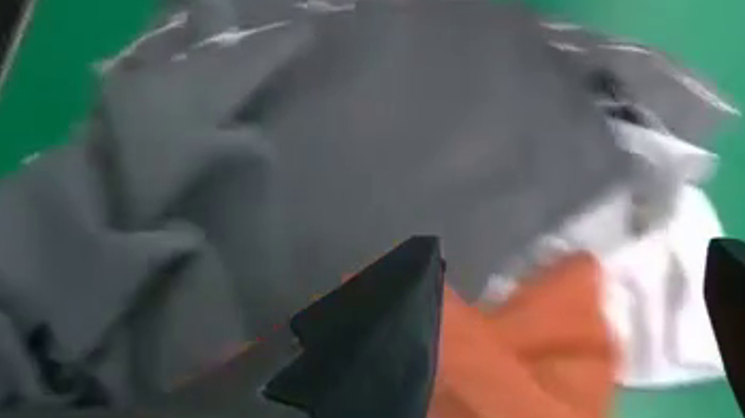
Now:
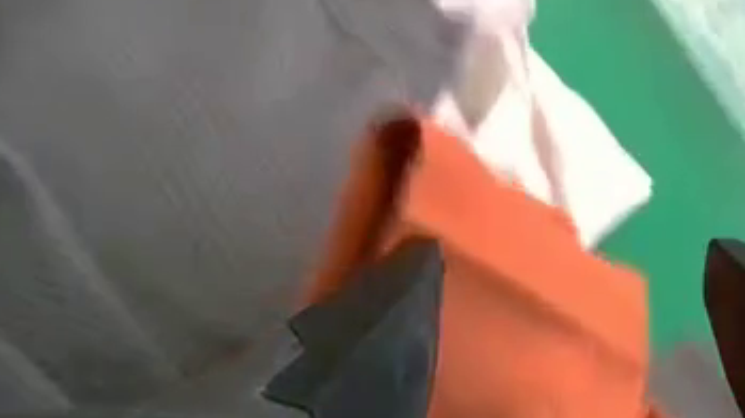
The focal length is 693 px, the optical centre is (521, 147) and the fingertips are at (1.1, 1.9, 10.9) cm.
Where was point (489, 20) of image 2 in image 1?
[668, 164]
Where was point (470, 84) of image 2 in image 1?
[623, 216]
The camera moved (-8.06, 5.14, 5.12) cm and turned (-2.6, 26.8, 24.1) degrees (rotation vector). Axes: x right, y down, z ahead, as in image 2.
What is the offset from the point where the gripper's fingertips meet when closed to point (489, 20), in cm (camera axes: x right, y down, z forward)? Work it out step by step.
Match in image 1: (668, 164)
Lens distortion: small
Corrected for the turn = (668, 164) rotated by (2.6, -26.8, -24.1) degrees = (335, 140)
Parallax in x = 335 - 489 = -154 px
Pixels from centre = 335 - 521 = -186 px
Depth = (focal length × move right - pixels from centre × move ahead) / parallax = (693 × (-8.06) - (-186) × 5.12) / (-154) = (-5585.58 - (-952.32)) / (-154) = -4633.26 / (-154) = 30.1 cm
Right of the camera = (x - centre x) × depth / focal length = (489 - 521) × 30.1 / 693 = -1.4 cm
Down from the camera = (y - centre y) × depth / focal length = (20 - 147) × 30.1 / 693 = -5.5 cm
Offset = (right, down, depth) - fingertips = (-1.4, -5.5, 30.1) - (1.1, 1.9, 10.9) = (-2.5, -7.4, 19.2) cm
Would closing now pinch that exact spot? no
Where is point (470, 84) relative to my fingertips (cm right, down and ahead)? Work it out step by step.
Match in image 1: (623, 216)
Lens distortion: small
Corrected for the turn = (623, 216) rotated by (2.6, -26.8, -24.1) degrees = (314, 207)
Parallax in x = 314 - 470 = -156 px
Pixels from centre = 314 - 521 = -207 px
Depth = (focal length × move right - pixels from centre × move ahead) / parallax = (693 × (-8.06) - (-207) × 5.12) / (-156) = (-5585.58 - (-1059.84)) / (-156) = -4525.74 / (-156) = 29.0 cm
Right of the camera = (x - centre x) × depth / focal length = (470 - 521) × 29.0 / 693 = -2.1 cm
Down from the camera = (y - centre y) × depth / focal length = (84 - 147) × 29.0 / 693 = -2.6 cm
Offset = (right, down, depth) - fingertips = (-2.1, -2.6, 29.0) - (1.1, 1.9, 10.9) = (-3.2, -4.5, 18.1) cm
Would closing now pinch that exact spot? no
